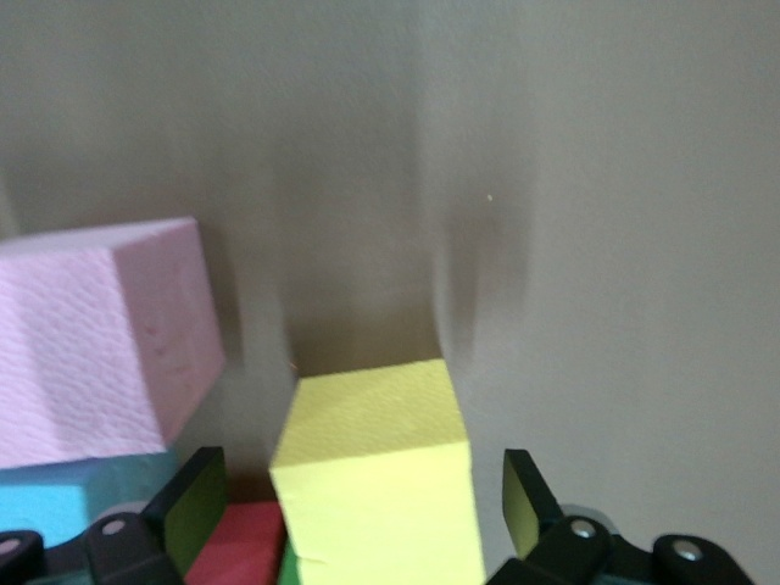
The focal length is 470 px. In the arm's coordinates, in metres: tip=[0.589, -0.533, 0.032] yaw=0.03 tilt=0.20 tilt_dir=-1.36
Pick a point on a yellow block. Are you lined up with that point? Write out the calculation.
Yellow block: pixel (372, 463)
Going straight down, the gripper lands at: (364, 476)
Gap right in the picture ≈ 0.005 m
Gap up in the picture ≈ 0.024 m
Picture right, in the arm's axes = (cos(yaw), sin(yaw)) = (cos(0.03), sin(0.03)) = (1.000, 0.030)
Picture up, in the arm's axes = (-sin(yaw), cos(yaw)) = (-0.030, 1.000)
Move = gap right × picture right + gap up × picture up = 0.005 × (1.000, 0.030) + 0.024 × (-0.030, 1.000) = (0.004, 0.024) m
Goal = tip + move = (0.589, -0.533) + (0.004, 0.024) = (0.593, -0.509) m
Length of the move = √(0.004² + 0.024²) = 0.024 m
Lined up (within 0.02 m)? 0.024 ≥ 0.02, so no
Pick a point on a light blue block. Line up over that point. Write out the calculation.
Light blue block: pixel (55, 500)
Going straight down, the gripper lands at: (364, 476)
Gap right in the picture ≈ -0.090 m
Gap up in the picture ≈ 0.011 m, after correcting for the viewing angle (in raw pixels, the point is below the landing spot)
Picture right, in the arm's axes = (cos(yaw), sin(yaw)) = (cos(0.03), sin(0.03)) = (1.000, 0.030)
Picture up, in the arm's axes = (-sin(yaw), cos(yaw)) = (-0.030, 1.000)
Move = gap right × picture right + gap up × picture up = -0.090 × (1.000, 0.030) + 0.011 × (-0.030, 1.000) = (-0.090, 0.008) m
Goal = tip + move = (0.589, -0.533) + (-0.090, 0.008) = (0.499, -0.525) m
Length of the move = √((-0.090)² + 0.008²) = 0.090 m
Already lined up (within 0.02 m)? 0.090 ≥ 0.02, so no
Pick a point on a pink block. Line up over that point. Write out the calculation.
Pink block: pixel (112, 356)
Going straight down, the gripper lands at: (364, 476)
Gap right in the picture ≈ -0.064 m
Gap up in the picture ≈ 0.056 m
Picture right, in the arm's axes = (cos(yaw), sin(yaw)) = (cos(0.03), sin(0.03)) = (1.000, 0.030)
Picture up, in the arm's axes = (-sin(yaw), cos(yaw)) = (-0.030, 1.000)
Move = gap right × picture right + gap up × picture up = -0.064 × (1.000, 0.030) + 0.056 × (-0.030, 1.000) = (-0.066, 0.054) m
Goal = tip + move = (0.589, -0.533) + (-0.066, 0.054) = (0.523, -0.479) m
Length of the move = √((-0.066)² + 0.054²) = 0.085 m
Already lined up (within 0.02 m)? 0.085 ≥ 0.02, so no
